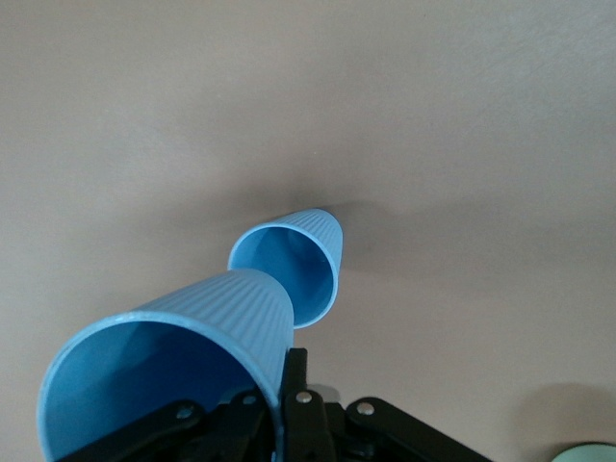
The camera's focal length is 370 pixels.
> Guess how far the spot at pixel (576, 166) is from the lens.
around 29.9 centimeters
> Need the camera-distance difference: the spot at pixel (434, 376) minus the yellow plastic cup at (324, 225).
can't see any yellow plastic cup
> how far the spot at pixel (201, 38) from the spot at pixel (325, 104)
around 13.1 centimeters
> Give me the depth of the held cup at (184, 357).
around 18.7 centimeters
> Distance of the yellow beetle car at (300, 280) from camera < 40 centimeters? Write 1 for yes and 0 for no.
not in frame
